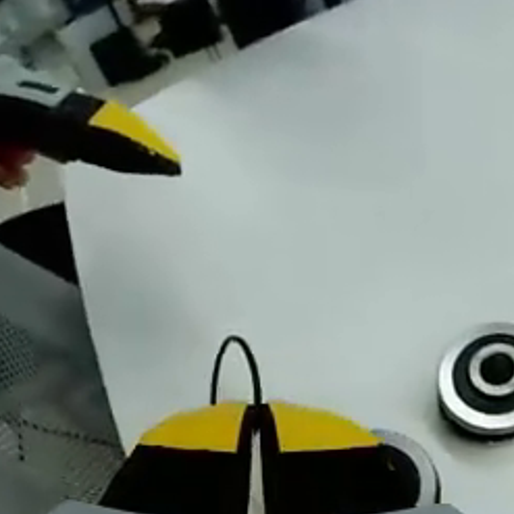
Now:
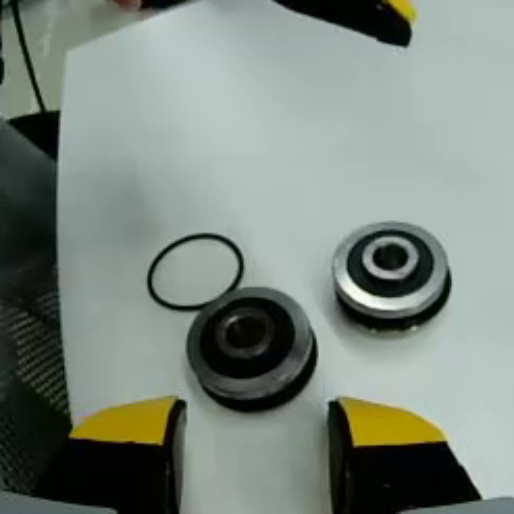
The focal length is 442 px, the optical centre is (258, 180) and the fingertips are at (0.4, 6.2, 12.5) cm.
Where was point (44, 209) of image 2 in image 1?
[52, 330]
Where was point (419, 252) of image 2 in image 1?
out of view
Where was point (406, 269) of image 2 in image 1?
out of view
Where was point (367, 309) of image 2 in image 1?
[477, 427]
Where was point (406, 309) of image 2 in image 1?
out of view
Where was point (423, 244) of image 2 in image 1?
out of view
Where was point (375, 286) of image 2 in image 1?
[486, 403]
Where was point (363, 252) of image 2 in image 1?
[469, 368]
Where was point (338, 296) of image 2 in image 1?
[443, 414]
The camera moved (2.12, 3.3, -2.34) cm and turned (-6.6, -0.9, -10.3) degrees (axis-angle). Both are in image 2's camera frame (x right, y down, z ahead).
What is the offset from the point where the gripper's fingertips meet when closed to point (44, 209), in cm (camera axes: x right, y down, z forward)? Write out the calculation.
Match in image 1: (52, 330)
Lens distortion: too large to triangulate
Estimated depth ~ 27.6 cm
Right of the camera ~ -14.6 cm
Down from the camera ~ 2.0 cm
From the fingertips = (right, down, depth) - fingertips = (-14.6, 2.0, 27.6) - (0.4, 6.2, 12.5) = (-15.0, -4.2, 15.1) cm
If I closed now, would that point be between the fingertips? no
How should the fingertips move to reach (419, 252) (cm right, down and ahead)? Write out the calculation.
Match in image 1: out of view, so can't triangulate
Estimated depth ~ 14.8 cm
Right of the camera ~ 5.7 cm
Down from the camera ~ 2.6 cm
From the fingertips = (right, down, depth) - fingertips = (5.7, 2.6, 14.8) - (0.4, 6.2, 12.5) = (5.3, -3.6, 2.3) cm
If I closed now, would that point be between the fingertips? no
